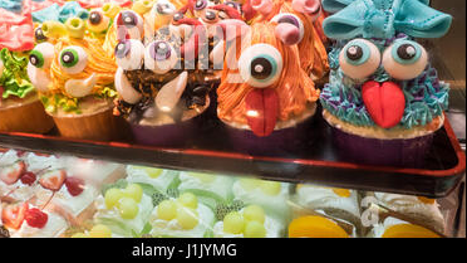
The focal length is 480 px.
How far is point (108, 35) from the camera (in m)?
0.38
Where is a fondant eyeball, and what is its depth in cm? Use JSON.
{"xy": [260, 66], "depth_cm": 28.7}
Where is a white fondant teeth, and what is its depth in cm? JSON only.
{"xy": [171, 92], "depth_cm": 33.1}
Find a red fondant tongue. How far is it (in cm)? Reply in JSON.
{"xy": [383, 102], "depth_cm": 27.5}
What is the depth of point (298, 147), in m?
0.32
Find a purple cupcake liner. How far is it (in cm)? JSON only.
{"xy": [382, 150], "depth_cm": 29.0}
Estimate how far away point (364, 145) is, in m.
0.29
